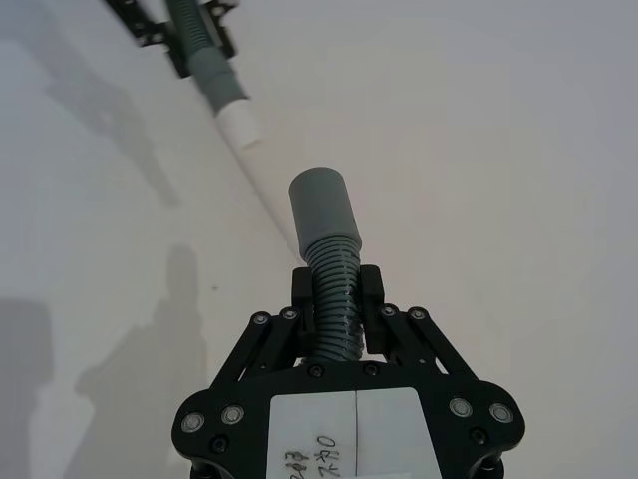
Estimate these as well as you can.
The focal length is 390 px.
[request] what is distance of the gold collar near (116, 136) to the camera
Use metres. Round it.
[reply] gold collar not visible
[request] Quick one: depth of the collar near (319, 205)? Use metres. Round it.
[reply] 0.17 m
